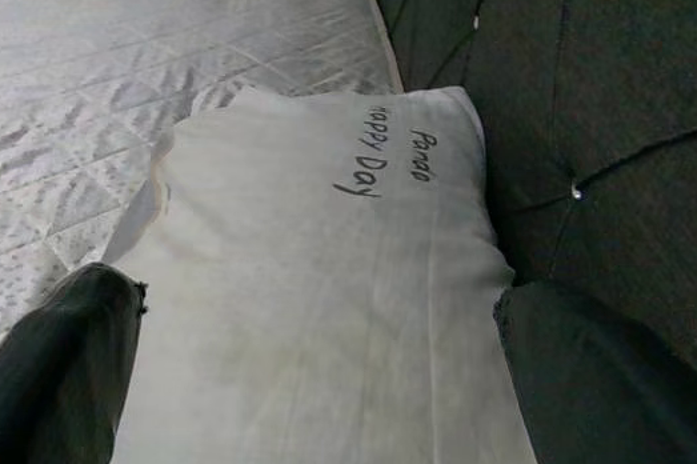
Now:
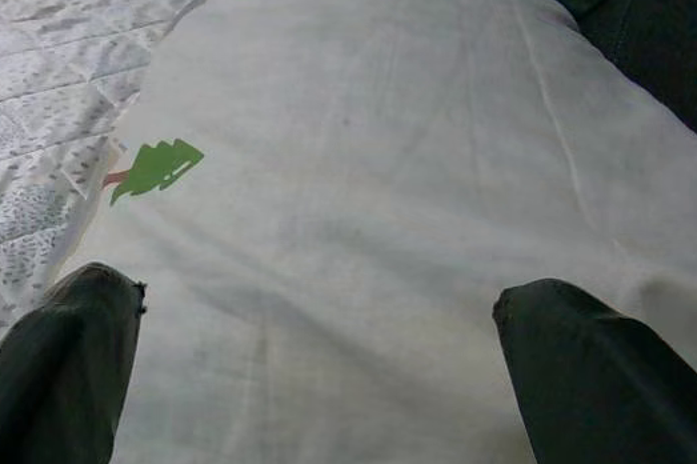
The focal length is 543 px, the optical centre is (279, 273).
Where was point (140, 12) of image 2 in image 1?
[103, 137]
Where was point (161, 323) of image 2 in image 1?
out of view
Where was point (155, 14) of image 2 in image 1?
[117, 138]
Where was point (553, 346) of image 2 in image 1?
on the gripper
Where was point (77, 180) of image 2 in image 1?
hidden
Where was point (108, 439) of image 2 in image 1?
on the gripper
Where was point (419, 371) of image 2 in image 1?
out of view
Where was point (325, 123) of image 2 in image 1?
out of view
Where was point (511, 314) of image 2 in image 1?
on the gripper
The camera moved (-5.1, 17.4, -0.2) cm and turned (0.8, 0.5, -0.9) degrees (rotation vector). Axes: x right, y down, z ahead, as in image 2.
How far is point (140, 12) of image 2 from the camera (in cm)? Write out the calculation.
In image 1: (103, 137)
Lens distortion: small
With the camera's turn undone = (103, 137) rotated by (-0.8, -0.5, 0.9) degrees = (100, 142)
Disparity in y = 142 − 12 = 130 px
Pixels from centre = 142 − 273 = -131 px
Depth = (focal length × move down − pixels from centre × move ahead) ÷ disparity = (543 × 17.4 − (-131) × (-0.2)) ÷ 130 = (9448.2 − 26.2) ÷ 130 = 9422 ÷ 130 = 72.5 cm
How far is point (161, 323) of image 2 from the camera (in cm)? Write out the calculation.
In image 1: out of view, so can't triangulate
Estimated depth ≈ 20.6 cm
